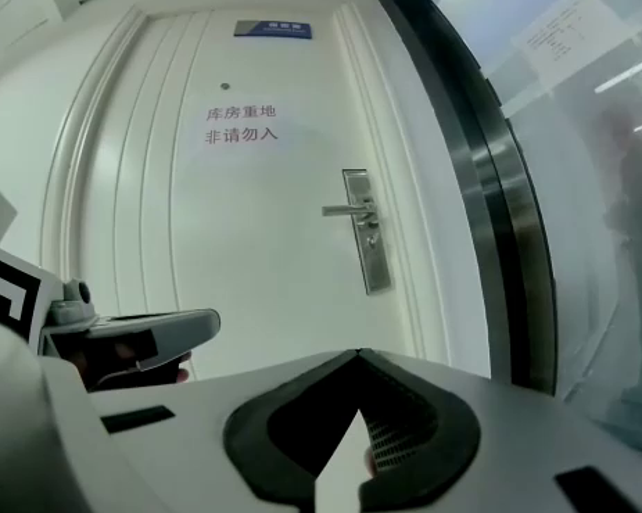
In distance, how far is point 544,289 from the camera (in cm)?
40.9

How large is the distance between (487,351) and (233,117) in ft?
3.359

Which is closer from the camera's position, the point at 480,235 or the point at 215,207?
the point at 215,207

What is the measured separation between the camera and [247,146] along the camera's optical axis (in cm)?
48.4

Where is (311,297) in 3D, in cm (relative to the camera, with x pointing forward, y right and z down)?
(47.6, -2.3, 9.4)

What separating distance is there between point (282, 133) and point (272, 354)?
21.29 inches

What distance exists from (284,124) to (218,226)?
1.049ft

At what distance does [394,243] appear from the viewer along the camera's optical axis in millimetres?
505

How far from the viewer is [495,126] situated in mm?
464

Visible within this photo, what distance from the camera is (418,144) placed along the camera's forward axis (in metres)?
0.532

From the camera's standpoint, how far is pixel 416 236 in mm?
492

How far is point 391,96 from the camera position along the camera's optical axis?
0.524m

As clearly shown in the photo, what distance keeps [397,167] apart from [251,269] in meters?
0.452

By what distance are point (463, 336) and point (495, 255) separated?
0.846 feet

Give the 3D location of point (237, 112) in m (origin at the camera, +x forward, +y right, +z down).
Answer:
(0.486, -0.237, -0.379)

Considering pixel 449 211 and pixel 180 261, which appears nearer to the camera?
pixel 180 261

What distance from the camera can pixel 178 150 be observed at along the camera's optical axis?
1.474 ft

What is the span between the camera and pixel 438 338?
0.467 metres

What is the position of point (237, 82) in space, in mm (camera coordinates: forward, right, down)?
(493, -264, -500)

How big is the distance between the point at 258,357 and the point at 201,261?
24.1cm
